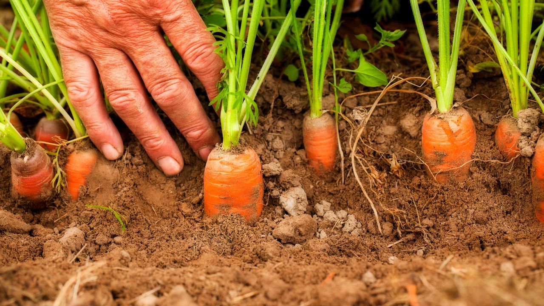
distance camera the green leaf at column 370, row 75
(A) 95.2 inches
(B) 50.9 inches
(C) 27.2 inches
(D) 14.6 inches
(D)
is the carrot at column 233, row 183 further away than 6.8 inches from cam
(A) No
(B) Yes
(B)
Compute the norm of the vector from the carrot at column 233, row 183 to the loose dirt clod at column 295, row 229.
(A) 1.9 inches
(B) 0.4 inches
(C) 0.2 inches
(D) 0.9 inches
(A)
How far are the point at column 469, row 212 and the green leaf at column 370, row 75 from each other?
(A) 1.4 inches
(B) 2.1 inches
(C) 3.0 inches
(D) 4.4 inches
(D)
